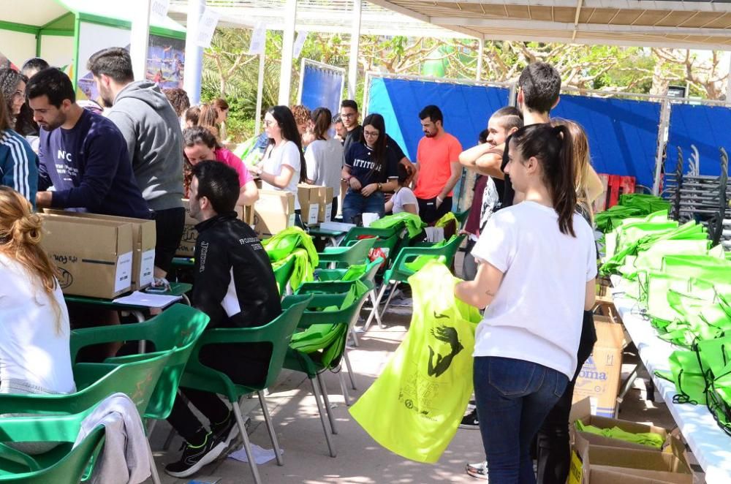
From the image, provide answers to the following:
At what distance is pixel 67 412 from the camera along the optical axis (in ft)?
8.36

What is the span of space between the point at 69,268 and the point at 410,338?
1550 mm

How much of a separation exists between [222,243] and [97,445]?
1.74 m

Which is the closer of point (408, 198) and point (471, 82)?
point (408, 198)

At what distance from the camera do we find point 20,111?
5172 millimetres

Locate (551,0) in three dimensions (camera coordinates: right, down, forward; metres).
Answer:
(2.00, -2.59, 9.81)

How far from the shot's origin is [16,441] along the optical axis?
2.39 metres

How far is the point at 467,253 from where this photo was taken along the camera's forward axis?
5.20 meters

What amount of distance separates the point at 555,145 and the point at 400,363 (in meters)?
1.08

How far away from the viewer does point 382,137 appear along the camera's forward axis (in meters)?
8.20

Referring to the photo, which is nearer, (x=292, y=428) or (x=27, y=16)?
(x=292, y=428)

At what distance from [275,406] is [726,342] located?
2628 mm

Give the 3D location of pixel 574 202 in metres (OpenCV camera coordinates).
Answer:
(0.64, -0.12, 2.82)

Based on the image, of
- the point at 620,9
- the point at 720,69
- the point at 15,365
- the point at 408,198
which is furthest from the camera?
the point at 720,69

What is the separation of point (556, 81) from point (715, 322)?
3.72ft

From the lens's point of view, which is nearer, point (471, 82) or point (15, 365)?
point (15, 365)

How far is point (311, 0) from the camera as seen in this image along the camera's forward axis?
16.3 meters

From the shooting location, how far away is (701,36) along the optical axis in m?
12.3

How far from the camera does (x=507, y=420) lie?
2807 millimetres

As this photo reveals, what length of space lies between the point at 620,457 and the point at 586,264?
1184mm

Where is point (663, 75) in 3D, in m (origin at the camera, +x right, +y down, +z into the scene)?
(8.62, -4.81, 26.45)

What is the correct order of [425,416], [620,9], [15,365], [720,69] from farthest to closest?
[720,69]
[620,9]
[425,416]
[15,365]

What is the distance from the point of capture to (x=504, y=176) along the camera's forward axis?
3738 millimetres
